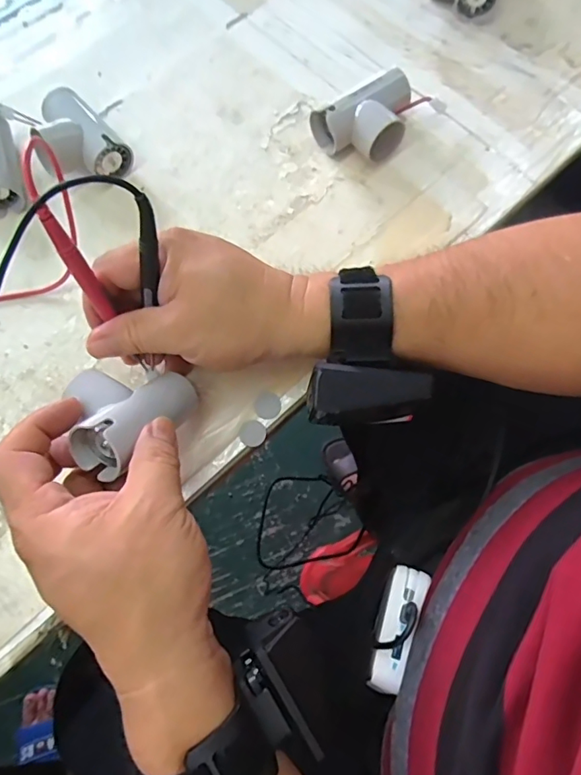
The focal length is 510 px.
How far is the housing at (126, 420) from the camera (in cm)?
29.8
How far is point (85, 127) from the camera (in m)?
0.373
